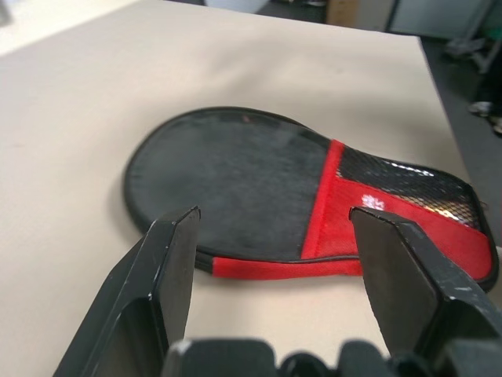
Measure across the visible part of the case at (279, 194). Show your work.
True size ≈ 26.8 cm
Edge pixels: (123, 187), (478, 204)
Size in the image = sqrt((478 - 123)^2 + (204 - 187)^2) = 355 px
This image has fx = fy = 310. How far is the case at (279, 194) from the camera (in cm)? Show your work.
Depth = focal length * true size / size in the image = 310 * 26.8 / 355 = 23.4 cm
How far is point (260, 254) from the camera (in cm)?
19.2
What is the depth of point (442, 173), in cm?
25.4
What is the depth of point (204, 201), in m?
0.227
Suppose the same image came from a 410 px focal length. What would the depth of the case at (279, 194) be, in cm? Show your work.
Depth = focal length * true size / size in the image = 410 * 26.8 / 355 = 31.0 cm
